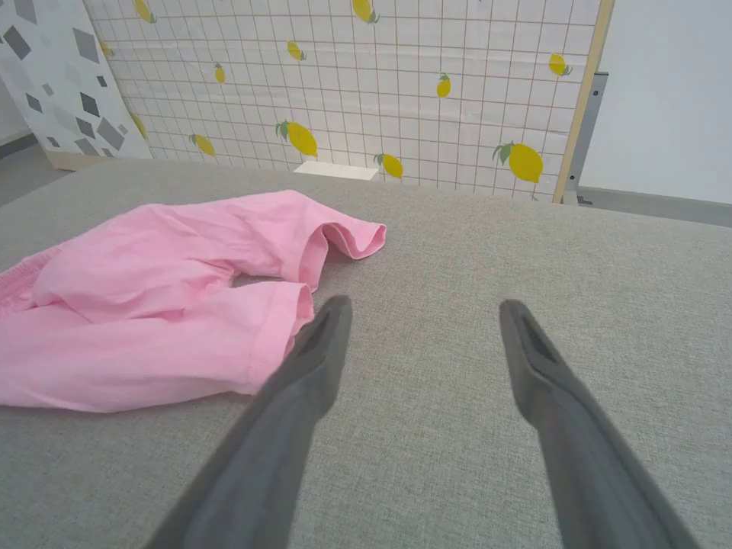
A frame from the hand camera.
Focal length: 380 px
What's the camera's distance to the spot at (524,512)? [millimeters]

Depth: 180 millimeters.

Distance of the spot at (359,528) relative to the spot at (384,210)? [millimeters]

Roughly 295 millimeters.

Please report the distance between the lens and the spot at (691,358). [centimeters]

That's 22.8 centimeters.

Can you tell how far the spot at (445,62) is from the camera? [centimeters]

Roughly 78.6 centimeters from the viewpoint.

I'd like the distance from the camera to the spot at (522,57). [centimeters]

About 72.4 centimeters from the camera.

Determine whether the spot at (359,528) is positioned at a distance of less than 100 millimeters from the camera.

No.

